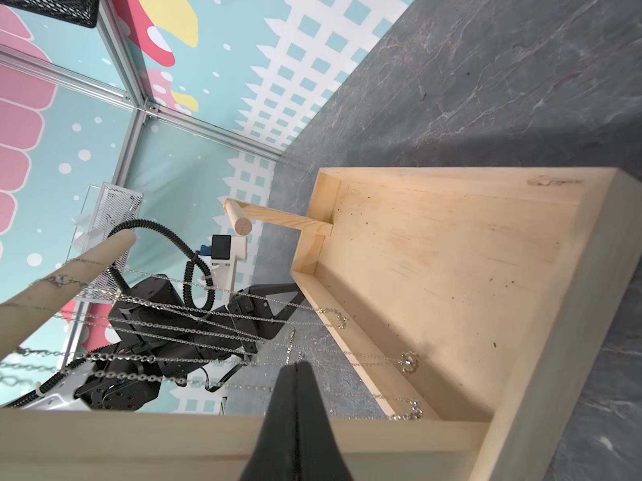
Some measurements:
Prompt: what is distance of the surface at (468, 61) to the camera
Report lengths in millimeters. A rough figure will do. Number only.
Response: 239

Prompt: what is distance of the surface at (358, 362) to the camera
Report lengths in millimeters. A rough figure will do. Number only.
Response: 227

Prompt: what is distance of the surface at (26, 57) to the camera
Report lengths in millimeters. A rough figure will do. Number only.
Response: 619

